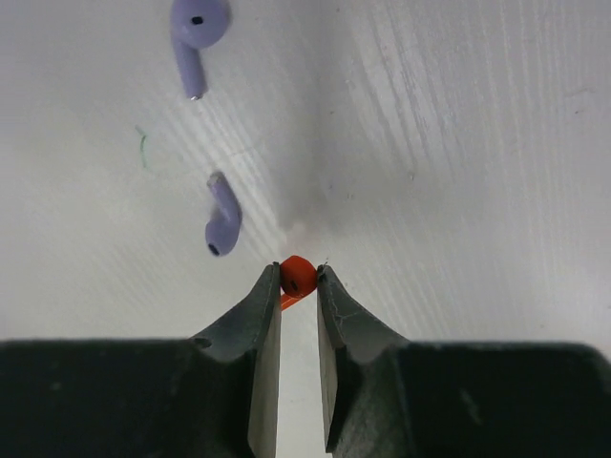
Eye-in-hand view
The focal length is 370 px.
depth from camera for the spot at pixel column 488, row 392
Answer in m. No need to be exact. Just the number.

0.03

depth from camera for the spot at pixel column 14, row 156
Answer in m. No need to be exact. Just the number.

0.14

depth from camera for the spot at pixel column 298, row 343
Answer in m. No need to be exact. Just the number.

0.21

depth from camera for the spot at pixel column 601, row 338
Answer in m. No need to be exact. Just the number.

0.20

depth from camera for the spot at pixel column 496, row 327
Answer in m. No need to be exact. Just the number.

0.20

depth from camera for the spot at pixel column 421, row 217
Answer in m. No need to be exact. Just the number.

0.16

